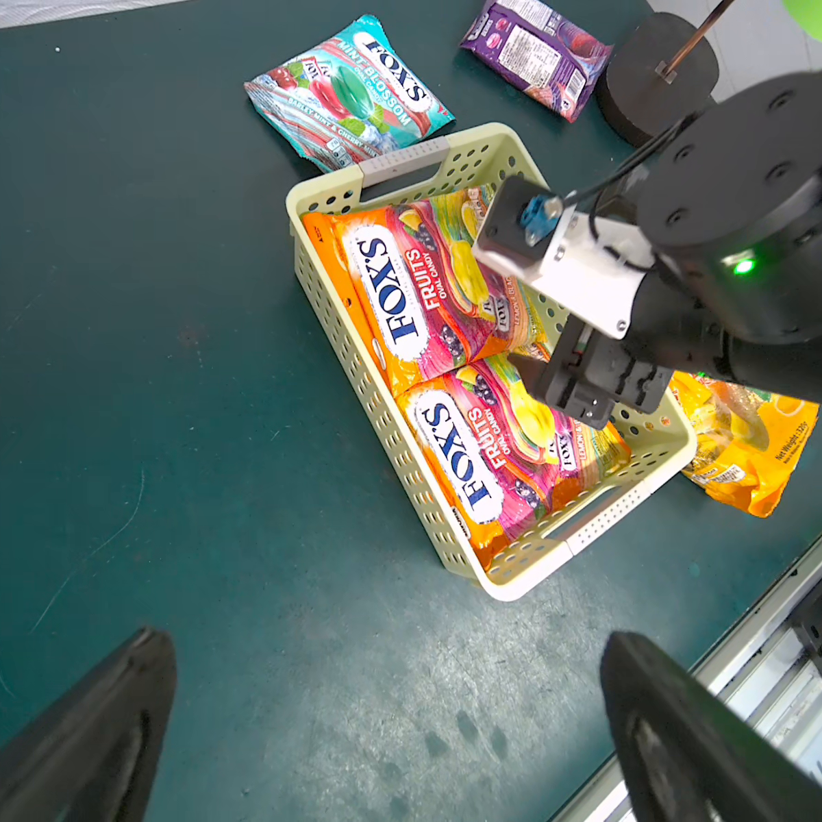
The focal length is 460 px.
<question>How far from the tips of my gripper is the yellow bag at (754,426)? I need it in metres. A rough figure will do.</question>
<answer>around 0.45m</answer>
